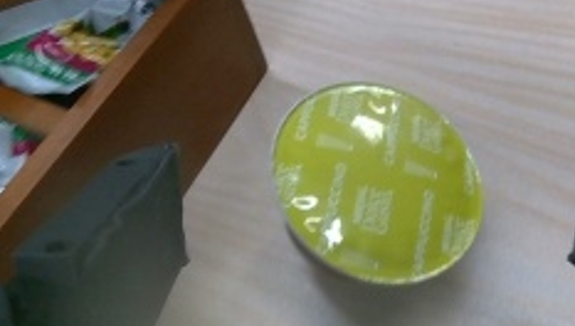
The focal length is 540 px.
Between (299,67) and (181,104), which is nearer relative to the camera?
(181,104)

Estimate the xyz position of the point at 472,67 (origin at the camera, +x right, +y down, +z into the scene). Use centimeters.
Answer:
(6.3, -3.2, 17.7)

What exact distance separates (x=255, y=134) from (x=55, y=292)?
124 mm

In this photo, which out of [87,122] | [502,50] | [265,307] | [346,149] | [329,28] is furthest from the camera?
[329,28]

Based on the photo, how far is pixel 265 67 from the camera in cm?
19.6

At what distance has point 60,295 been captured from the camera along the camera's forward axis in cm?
6.3

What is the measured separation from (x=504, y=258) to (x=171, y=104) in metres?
0.103

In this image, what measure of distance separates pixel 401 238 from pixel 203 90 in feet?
0.285

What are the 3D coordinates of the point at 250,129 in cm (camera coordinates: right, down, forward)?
(-1.2, -1.2, 18.5)

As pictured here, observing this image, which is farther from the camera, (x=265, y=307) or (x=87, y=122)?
(x=265, y=307)

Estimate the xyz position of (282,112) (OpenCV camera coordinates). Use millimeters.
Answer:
(-1, -18, 186)

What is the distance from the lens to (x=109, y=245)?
7.0 centimetres

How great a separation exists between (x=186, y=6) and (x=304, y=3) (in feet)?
0.246

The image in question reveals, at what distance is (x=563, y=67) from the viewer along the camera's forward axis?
168mm

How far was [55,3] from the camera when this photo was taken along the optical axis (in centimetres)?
17.3

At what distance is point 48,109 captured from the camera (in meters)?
0.138

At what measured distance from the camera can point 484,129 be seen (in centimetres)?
16.4

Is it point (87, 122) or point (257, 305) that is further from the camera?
point (257, 305)

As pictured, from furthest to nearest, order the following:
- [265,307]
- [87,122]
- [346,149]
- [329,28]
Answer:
1. [329,28]
2. [265,307]
3. [87,122]
4. [346,149]

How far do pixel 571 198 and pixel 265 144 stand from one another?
9.6 centimetres

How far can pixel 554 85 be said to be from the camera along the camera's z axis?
16.6 cm

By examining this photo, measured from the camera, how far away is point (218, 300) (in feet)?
0.516

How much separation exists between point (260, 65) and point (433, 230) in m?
0.108
